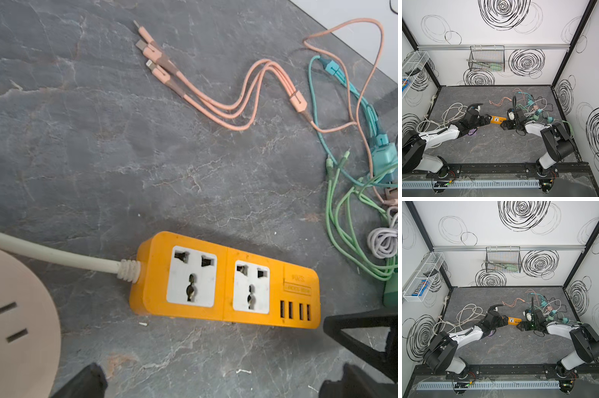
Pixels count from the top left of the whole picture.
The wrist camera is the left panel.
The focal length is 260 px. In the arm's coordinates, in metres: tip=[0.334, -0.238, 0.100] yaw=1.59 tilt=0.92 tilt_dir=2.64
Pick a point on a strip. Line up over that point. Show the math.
Strip: at (223, 285)
Going straight down, the gripper lands at: (142, 349)
Offset right in the picture: about 0.045 m
Offset up in the picture: about 0.037 m
Picture right, in the arm's axes = (cos(yaw), sin(yaw)) = (cos(1.59), sin(1.59)) = (-0.019, 1.000)
Picture up, in the arm's axes = (-sin(yaw), cos(yaw)) = (-1.000, -0.019)
Move = offset right * picture right + offset up * picture up = 0.045 * (-0.019, 1.000) + 0.037 * (-1.000, -0.019) = (-0.038, 0.044) m
New position = tip + move = (0.334, -0.238) + (-0.038, 0.044) = (0.296, -0.194) m
Distance to move = sqrt((-0.038)^2 + 0.044^2) = 0.058 m
Lined up already (within 0.02 m)? 0.058 >= 0.02, so no
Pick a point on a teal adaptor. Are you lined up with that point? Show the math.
Teal adaptor: at (384, 153)
Going straight down, the gripper lands at: (142, 349)
Offset right in the picture: about 0.328 m
Offset up in the picture: about 0.232 m
Picture right, in the arm's axes = (cos(yaw), sin(yaw)) = (cos(1.59), sin(1.59)) = (-0.019, 1.000)
Picture up, in the arm's axes = (-sin(yaw), cos(yaw)) = (-1.000, -0.019)
Move = offset right * picture right + offset up * picture up = 0.328 * (-0.019, 1.000) + 0.232 * (-1.000, -0.019) = (-0.238, 0.324) m
New position = tip + move = (0.334, -0.238) + (-0.238, 0.324) = (0.096, 0.086) m
Distance to move = sqrt((-0.238)^2 + 0.324^2) = 0.402 m
Lined up (within 0.02 m)? 0.402 >= 0.02, so no
